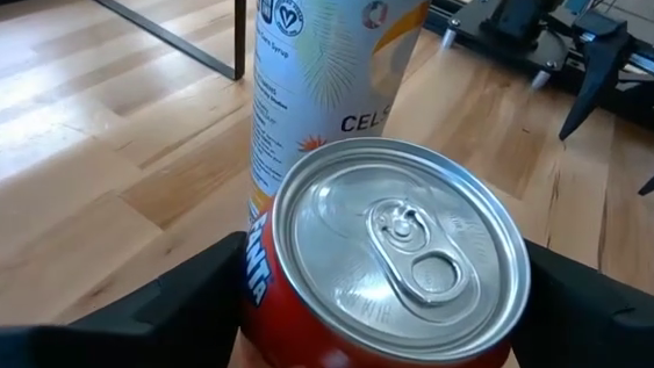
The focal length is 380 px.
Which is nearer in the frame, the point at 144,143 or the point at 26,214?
the point at 26,214

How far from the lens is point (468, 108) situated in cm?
35.1

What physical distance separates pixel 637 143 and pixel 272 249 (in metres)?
0.43

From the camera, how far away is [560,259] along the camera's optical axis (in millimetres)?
84

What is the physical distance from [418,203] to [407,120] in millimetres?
241

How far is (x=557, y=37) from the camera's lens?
432 millimetres

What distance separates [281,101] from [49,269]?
0.487ft

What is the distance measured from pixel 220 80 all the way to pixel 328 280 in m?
0.27

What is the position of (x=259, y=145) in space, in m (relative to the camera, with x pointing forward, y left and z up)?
(0.160, 0.029, 0.016)

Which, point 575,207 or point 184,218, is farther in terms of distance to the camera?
point 575,207

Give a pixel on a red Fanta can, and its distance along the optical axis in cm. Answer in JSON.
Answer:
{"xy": [386, 265], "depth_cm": 7.8}

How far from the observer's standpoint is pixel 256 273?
84 mm

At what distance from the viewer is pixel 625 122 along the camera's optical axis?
0.39m

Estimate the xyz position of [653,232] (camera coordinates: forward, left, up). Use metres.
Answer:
(0.284, -0.251, -0.038)

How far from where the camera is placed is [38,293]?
176 millimetres

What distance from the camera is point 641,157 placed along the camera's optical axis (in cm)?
35.2

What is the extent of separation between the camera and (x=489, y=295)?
0.08 meters

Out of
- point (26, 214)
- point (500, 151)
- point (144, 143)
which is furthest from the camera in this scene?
point (500, 151)
